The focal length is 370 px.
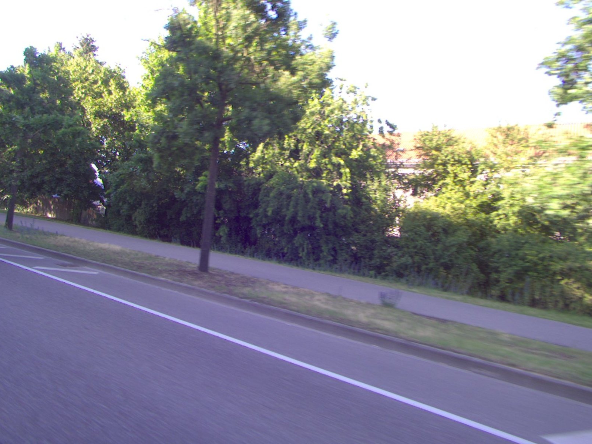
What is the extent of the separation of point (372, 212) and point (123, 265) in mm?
10458

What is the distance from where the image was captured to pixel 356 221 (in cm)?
1647

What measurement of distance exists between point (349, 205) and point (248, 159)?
5.41 meters

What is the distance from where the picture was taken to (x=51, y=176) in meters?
21.6

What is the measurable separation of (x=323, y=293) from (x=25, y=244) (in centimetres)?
891

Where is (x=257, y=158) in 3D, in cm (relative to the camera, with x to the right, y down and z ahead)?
(-161, -255, 1544)

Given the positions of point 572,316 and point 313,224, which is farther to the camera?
point 313,224

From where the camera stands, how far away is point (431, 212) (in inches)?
564

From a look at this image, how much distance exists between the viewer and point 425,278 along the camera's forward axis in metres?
13.7

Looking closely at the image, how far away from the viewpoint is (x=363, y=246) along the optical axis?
15627 millimetres

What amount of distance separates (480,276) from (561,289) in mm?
2479

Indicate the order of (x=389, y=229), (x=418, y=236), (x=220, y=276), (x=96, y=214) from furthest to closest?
(x=96, y=214) > (x=389, y=229) > (x=418, y=236) > (x=220, y=276)

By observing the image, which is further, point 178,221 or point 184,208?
point 178,221

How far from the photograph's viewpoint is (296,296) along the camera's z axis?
7.98m

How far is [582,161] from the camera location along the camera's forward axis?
5.89m

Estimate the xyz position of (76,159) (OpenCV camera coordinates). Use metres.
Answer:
(-13.46, -3.66, 22.22)

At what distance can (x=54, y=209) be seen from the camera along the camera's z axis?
3411cm

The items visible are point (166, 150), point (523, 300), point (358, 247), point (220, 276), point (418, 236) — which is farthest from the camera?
point (358, 247)

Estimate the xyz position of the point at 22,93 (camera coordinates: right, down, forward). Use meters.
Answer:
(-10.28, -4.63, 13.69)

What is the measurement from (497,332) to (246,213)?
42.2 feet

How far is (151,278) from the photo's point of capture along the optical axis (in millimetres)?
7934

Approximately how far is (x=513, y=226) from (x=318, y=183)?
7941 mm

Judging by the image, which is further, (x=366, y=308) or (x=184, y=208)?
(x=184, y=208)
